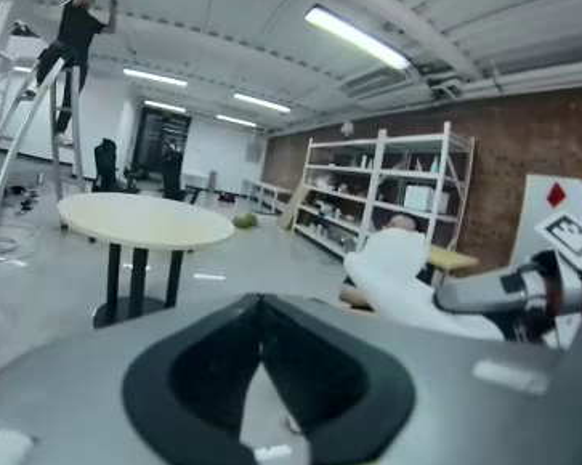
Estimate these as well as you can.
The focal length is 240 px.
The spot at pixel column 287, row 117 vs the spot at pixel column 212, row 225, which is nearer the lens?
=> spot at pixel column 212, row 225
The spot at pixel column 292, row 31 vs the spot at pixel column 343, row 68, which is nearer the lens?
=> spot at pixel column 292, row 31
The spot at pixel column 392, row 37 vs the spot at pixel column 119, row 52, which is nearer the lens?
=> spot at pixel column 392, row 37
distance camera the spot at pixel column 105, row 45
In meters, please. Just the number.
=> 2.43
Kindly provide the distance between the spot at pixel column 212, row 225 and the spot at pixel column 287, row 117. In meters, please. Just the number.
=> 4.59
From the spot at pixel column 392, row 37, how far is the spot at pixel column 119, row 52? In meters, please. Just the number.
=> 4.18
